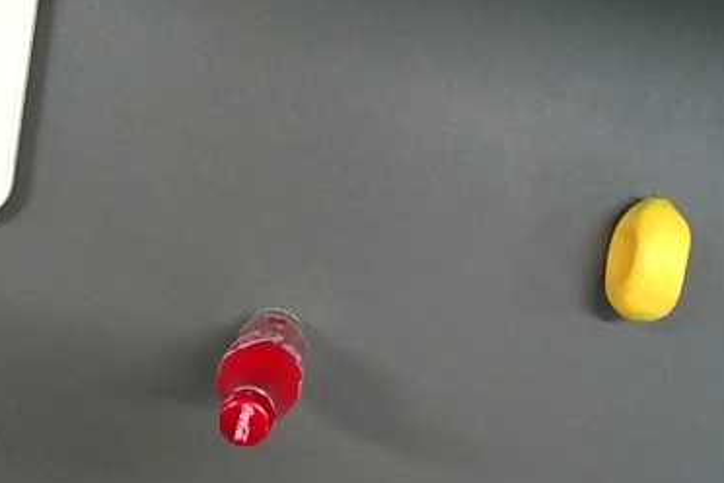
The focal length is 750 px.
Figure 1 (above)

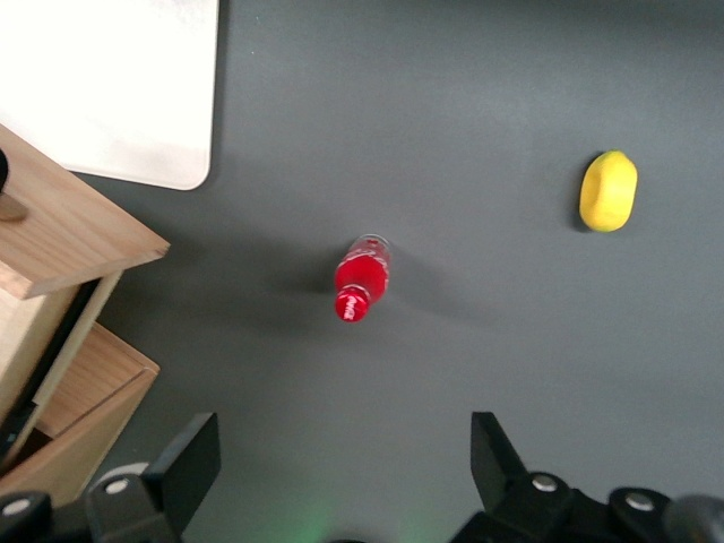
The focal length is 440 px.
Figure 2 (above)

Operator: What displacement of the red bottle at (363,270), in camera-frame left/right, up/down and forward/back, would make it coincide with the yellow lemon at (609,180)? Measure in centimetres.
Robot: right: 25.5 centimeters; up: 9.4 centimeters; forward: 4.0 centimeters
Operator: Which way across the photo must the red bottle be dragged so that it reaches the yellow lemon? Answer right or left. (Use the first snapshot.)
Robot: right
